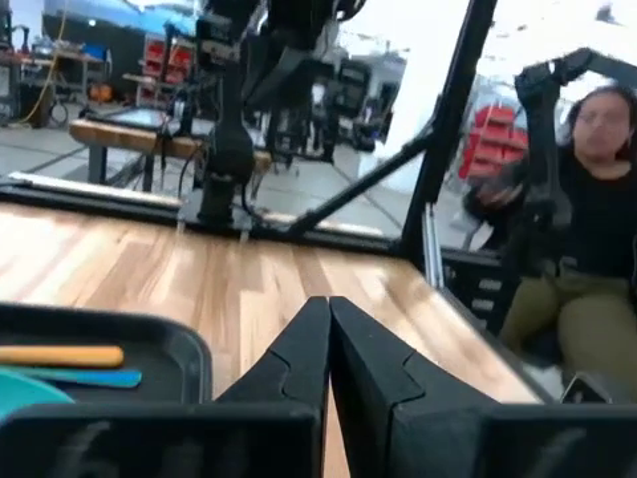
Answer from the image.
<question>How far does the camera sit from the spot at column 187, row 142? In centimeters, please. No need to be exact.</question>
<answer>162cm</answer>
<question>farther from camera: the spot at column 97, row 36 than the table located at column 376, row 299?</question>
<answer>yes</answer>
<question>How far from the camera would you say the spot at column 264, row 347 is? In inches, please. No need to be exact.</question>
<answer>18in</answer>
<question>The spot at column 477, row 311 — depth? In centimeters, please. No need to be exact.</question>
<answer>87cm</answer>
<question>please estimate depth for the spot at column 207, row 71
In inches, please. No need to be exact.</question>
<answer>18in</answer>
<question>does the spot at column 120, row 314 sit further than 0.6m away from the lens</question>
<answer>no</answer>
